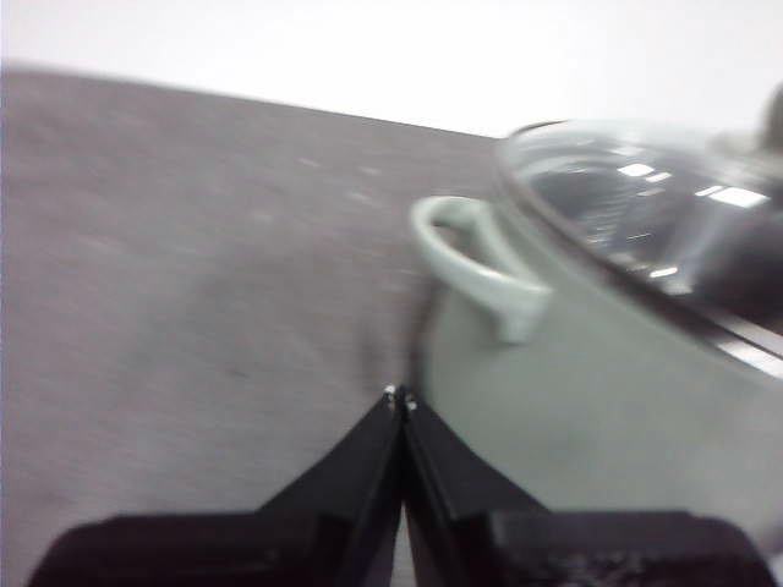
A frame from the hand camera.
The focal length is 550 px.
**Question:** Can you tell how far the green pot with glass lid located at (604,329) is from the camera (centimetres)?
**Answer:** 16.9

